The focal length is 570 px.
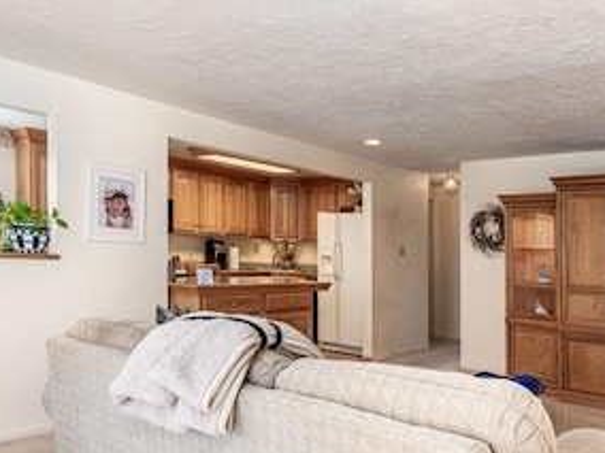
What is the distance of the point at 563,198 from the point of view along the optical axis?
183 inches

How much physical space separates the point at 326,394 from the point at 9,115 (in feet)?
11.2

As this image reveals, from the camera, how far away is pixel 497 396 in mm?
1230

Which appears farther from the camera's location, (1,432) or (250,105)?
(250,105)

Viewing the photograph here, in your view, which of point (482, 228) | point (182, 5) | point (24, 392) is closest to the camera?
point (182, 5)

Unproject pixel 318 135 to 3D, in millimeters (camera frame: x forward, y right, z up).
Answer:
(4910, 161, 775)

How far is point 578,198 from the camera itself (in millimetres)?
4546

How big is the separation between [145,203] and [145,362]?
8.03ft

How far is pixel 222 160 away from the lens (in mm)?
5897

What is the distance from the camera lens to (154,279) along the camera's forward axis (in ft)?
13.5

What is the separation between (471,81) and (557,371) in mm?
2765

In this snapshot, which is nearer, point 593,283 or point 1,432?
point 1,432

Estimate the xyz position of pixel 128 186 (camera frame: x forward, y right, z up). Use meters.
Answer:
(3.96, -1.14, 0.26)

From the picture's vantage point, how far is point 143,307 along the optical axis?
4.03 metres

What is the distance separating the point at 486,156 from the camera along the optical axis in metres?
5.60

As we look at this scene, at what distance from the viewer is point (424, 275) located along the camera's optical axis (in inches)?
277

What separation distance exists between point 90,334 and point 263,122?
254cm

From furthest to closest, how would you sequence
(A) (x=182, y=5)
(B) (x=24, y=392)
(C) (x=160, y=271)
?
1. (C) (x=160, y=271)
2. (B) (x=24, y=392)
3. (A) (x=182, y=5)

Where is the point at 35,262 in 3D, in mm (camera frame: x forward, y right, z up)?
(3518, -1553, -220)

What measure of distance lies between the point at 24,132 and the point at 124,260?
6.39 ft

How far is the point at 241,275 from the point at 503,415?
5.74 metres

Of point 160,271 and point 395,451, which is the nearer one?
point 395,451

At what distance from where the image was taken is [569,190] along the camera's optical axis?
4.59m
